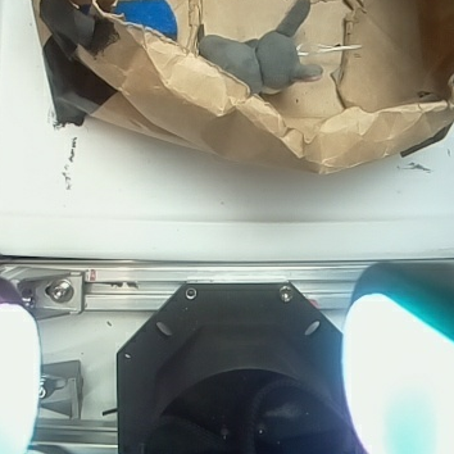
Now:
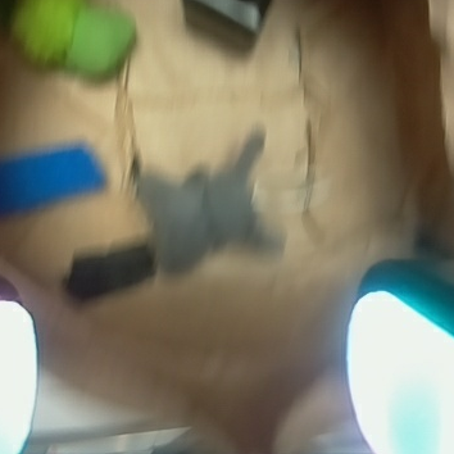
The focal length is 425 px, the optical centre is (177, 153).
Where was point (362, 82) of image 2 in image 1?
out of view
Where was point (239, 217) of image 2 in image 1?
[282, 65]
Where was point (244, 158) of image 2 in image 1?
[291, 22]
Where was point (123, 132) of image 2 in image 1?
[193, 8]
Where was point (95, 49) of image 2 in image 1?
out of view
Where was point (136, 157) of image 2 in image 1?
[200, 28]
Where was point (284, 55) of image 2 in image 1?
out of view
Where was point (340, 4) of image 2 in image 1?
out of view
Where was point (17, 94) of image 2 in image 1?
out of view
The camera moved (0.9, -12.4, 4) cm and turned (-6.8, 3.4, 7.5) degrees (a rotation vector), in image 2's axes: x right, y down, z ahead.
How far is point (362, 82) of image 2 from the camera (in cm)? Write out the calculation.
Match in image 1: out of view, so can't triangulate
Estimated depth ≈ 24.3 cm
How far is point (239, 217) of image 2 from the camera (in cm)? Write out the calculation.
Match in image 1: (282, 65)
Lens distortion: small
With the camera's turn undone = (282, 65) rotated by (6.8, -3.4, -7.5) degrees = (243, 1)
Shift in y = 1 − 217 = -216 px
Pixels from centre = 1 − 153 = -152 px
Depth = (focal length × move down − pixels from centre × move ahead) / shift = (425 × (-12.4) − (-152) × 4) / (-216) = (-5270 − (-608)) / (-216) = -4662 / (-216) = 21.6 cm
